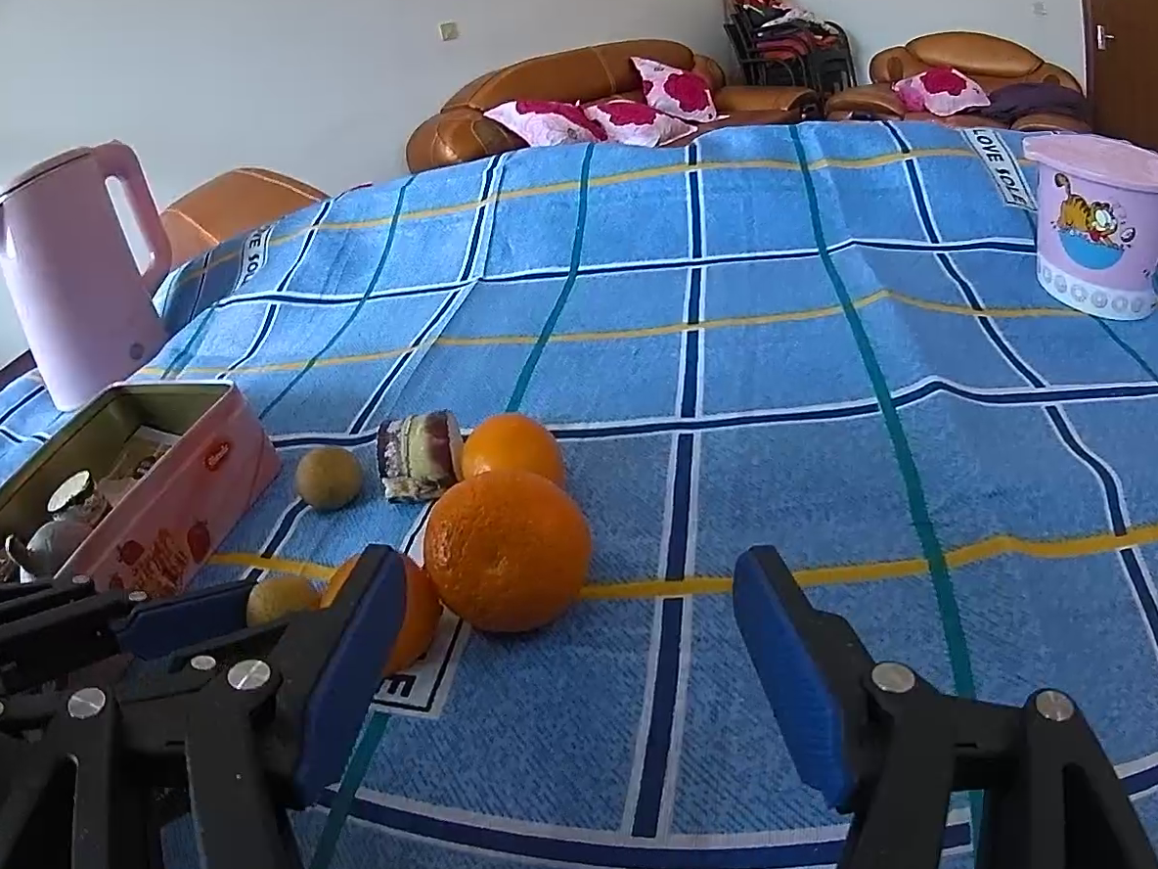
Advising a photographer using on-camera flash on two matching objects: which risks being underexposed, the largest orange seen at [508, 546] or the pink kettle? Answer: the pink kettle
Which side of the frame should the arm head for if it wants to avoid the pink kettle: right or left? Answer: right
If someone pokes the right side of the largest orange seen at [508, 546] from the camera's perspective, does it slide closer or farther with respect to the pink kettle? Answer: closer
